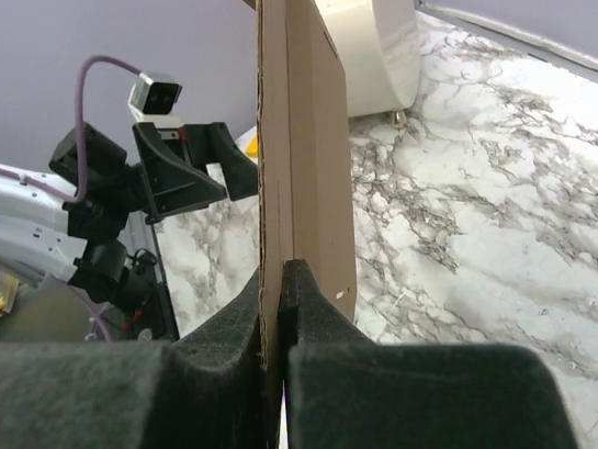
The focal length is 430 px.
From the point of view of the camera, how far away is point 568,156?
0.537 meters

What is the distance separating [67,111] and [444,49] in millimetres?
707

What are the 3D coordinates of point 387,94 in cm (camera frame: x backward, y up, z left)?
(-62.6, 19.0, -13.0)

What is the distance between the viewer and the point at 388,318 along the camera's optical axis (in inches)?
20.77

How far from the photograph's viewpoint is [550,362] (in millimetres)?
422

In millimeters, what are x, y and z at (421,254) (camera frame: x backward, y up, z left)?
(-557, -38, -158)

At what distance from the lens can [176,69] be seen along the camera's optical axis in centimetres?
82.6

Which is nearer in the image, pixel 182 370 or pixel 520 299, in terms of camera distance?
pixel 182 370

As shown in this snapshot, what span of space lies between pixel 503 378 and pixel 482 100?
0.712m

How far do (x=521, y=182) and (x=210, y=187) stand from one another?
39.4 centimetres

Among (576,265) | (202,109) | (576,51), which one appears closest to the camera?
(576,265)

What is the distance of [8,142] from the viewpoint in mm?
792

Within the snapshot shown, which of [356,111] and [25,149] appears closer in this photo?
[356,111]

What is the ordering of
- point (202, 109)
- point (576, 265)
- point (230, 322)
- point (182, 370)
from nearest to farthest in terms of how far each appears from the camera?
point (182, 370), point (230, 322), point (576, 265), point (202, 109)

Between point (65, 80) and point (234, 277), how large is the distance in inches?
18.65

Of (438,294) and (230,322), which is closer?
(230,322)

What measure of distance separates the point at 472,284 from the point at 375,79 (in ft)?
1.004

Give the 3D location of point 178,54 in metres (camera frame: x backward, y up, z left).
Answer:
(-0.813, 0.324, 0.230)

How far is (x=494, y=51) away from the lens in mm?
709

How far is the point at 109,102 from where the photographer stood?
81.8cm

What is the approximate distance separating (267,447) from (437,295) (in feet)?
1.545

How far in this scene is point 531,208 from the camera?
1.711 feet

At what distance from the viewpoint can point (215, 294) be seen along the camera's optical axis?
0.687 meters
